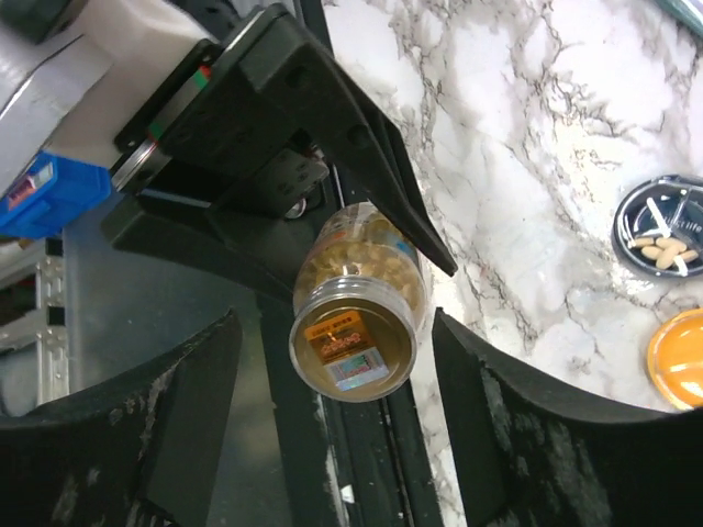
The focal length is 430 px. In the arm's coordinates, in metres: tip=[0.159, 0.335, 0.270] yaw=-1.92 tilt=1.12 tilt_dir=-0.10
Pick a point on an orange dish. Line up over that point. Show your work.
Orange dish: at (679, 357)
Spot straight below the gripper: (336, 322)
Gap right in the picture ≈ 0.136 m
Gap up in the picture ≈ -0.019 m
Picture right, in the arm's axes = (cos(yaw), sin(yaw)) = (cos(-1.92), sin(-1.92)) = (-0.342, -0.940)
Picture up, in the arm's axes = (-sin(yaw), cos(yaw)) = (0.940, -0.342)
Move = gap right * picture right + gap up * picture up = 0.136 * (-0.342, -0.940) + (-0.019) * (0.940, -0.342) = (-0.064, -0.121) m
Target = tip + move = (0.159, 0.335) + (-0.064, -0.121) = (0.095, 0.214) m
Length of the move = sqrt((-0.064)^2 + (-0.121)^2) = 0.137 m
Lined up before moving (within 0.02 m)? 0.137 >= 0.02, so no
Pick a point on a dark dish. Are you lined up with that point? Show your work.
Dark dish: at (665, 242)
Spot straight below the gripper: (336, 322)
Gap right in the picture ≈ 0.136 m
Gap up in the picture ≈ 0.063 m
Picture right, in the arm's axes = (cos(yaw), sin(yaw)) = (cos(-1.92), sin(-1.92)) = (-0.342, -0.940)
Picture up, in the arm's axes = (-sin(yaw), cos(yaw)) = (0.940, -0.342)
Move = gap right * picture right + gap up * picture up = 0.136 * (-0.342, -0.940) + 0.063 * (0.940, -0.342) = (0.013, -0.149) m
Target = tip + move = (0.159, 0.335) + (0.013, -0.149) = (0.172, 0.186) m
Length of the move = sqrt(0.013^2 + (-0.149)^2) = 0.150 m
Lined up (within 0.02 m)? 0.150 >= 0.02, so no
